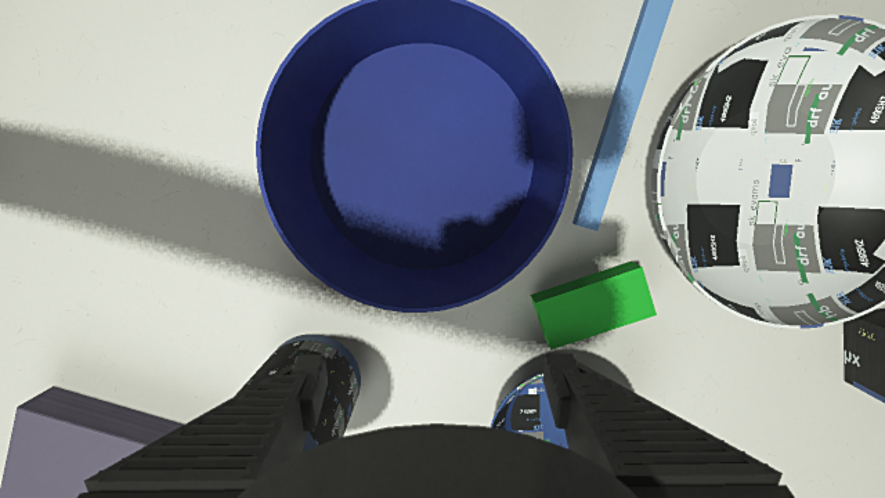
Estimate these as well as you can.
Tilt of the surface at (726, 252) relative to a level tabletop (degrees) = 27
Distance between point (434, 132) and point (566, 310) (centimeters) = 14.7
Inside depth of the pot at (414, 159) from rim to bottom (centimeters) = 8.9
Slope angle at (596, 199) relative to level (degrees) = 0
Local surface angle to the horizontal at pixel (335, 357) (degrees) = 90
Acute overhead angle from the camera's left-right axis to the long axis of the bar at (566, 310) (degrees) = 19
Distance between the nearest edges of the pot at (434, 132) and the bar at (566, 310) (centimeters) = 4.3
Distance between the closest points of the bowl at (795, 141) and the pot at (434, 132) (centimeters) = 6.1
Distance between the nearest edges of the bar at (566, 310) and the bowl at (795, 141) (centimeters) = 2.0
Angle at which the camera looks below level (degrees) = 81
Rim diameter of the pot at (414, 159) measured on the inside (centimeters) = 15.7
